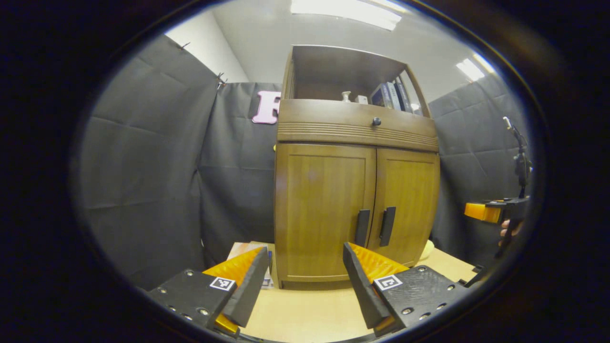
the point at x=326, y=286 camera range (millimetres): 454
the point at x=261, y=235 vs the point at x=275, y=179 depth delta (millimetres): 570
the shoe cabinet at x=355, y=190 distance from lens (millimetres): 408
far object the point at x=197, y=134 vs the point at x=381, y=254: point at x=197, y=134
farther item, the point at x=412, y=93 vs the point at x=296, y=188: point at x=412, y=93
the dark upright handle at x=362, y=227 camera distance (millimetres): 376
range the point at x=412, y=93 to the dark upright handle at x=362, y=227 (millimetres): 718
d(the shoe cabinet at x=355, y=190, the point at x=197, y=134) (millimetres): 949
